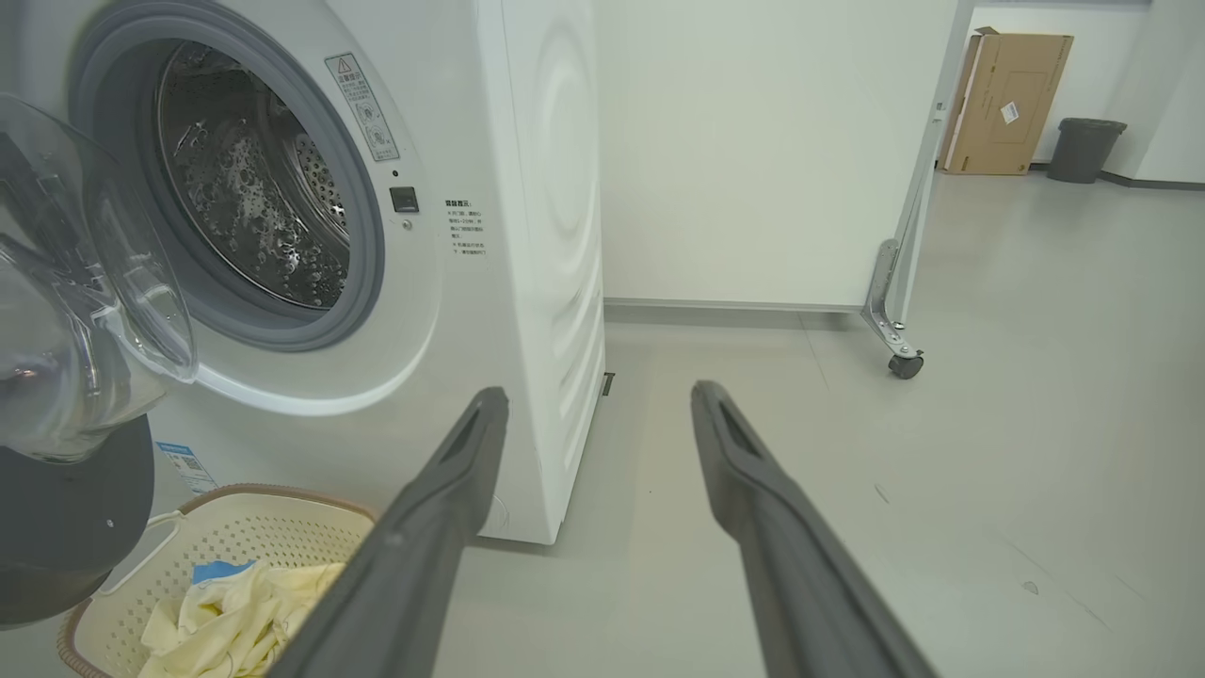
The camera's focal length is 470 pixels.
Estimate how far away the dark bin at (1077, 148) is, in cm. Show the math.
Actual size ≈ 23.8 cm
Endpoints: (1057, 143), (1107, 156)
Size in pixels = √((1107 - 1057)² + (156 - 143)²) = 52 px
Distance from the camera = focal length · actual size / size in pixels = 470 · 23.8 / 52 = 215.1 cm
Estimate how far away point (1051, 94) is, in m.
2.225
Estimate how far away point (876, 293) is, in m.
1.032
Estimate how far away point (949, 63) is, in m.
0.818
